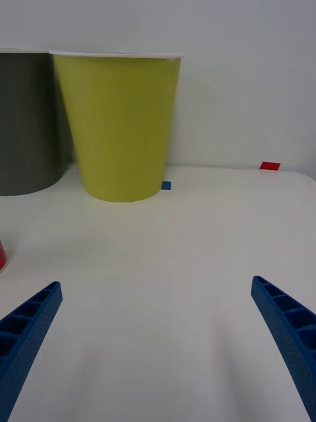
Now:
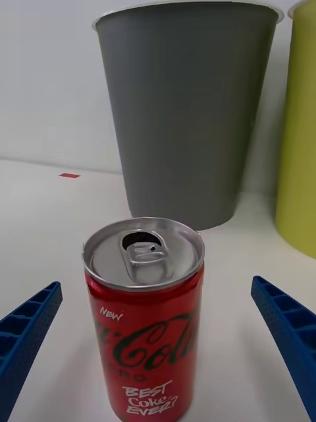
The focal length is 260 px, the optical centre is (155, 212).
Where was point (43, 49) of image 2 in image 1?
out of view
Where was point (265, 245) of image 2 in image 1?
[72, 196]
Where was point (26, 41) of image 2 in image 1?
out of view
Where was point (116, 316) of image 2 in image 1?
out of view
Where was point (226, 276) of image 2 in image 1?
[40, 216]
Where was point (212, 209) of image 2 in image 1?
[37, 177]
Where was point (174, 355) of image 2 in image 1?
out of view
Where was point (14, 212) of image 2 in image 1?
out of view
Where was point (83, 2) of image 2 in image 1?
out of view
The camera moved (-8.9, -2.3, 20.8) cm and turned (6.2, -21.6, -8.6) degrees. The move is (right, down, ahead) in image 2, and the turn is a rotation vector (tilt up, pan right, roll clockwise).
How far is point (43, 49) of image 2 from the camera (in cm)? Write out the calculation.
Same point in image 1: out of view, so can't triangulate
Depth by eye ≈ 48.5 cm
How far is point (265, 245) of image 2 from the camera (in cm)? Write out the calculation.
Same point in image 1: (72, 196)
Lens distortion: small
Without the rotation = (72, 196) rotated by (-6.2, 21.6, 8.6) degrees = (174, 220)
Shift in x = 174 - 265 = -91 px
Pixels from centre = 174 - 155 = 19 px
Depth = (focal length × move right - pixels from centre × move ahead) / shift = (260 × (-8.9) - 19 × 20.8) / (-91) = (-2314 - 395.2) / (-91) = -2709.2 / (-91) = 29.8 cm
